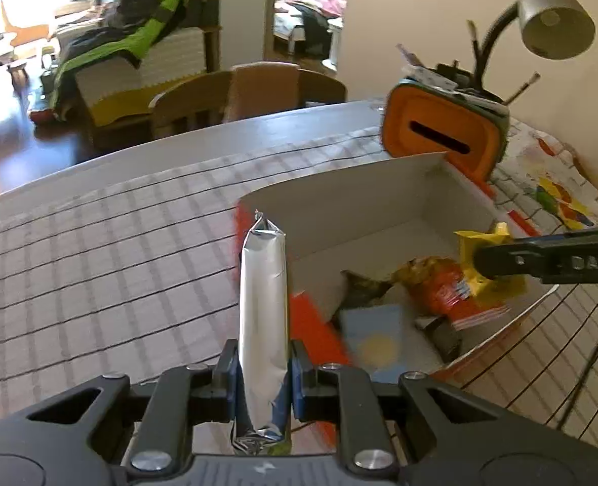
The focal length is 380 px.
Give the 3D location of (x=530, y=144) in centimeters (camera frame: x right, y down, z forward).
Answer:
(47.4, -20.2, 64.8)

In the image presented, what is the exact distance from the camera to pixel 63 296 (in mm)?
353

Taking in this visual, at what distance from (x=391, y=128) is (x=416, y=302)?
0.296 m

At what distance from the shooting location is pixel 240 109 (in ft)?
2.644

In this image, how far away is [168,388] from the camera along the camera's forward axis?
85 millimetres

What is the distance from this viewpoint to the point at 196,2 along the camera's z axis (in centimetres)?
167.3

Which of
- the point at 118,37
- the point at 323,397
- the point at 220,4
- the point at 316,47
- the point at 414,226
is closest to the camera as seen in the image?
the point at 323,397

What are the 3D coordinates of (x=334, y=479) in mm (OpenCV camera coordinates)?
(7, 39, 54)

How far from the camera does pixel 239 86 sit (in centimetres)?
77.3

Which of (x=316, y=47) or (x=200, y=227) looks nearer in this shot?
(x=200, y=227)

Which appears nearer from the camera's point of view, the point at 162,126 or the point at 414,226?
the point at 414,226

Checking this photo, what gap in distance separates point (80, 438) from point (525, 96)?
3.265 feet

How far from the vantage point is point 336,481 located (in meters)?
0.054

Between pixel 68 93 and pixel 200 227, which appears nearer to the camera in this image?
pixel 200 227

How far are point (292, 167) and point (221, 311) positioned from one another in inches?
10.70

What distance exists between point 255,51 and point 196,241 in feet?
6.665

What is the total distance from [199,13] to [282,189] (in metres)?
1.883

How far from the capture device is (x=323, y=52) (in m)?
3.206

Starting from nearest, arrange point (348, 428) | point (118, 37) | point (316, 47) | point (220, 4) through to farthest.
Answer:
point (348, 428), point (118, 37), point (220, 4), point (316, 47)

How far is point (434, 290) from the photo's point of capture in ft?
1.140

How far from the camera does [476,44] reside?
0.468 metres

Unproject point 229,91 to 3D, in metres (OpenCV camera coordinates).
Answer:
(-0.148, -0.335, 0.778)

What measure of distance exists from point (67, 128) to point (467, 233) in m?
2.592
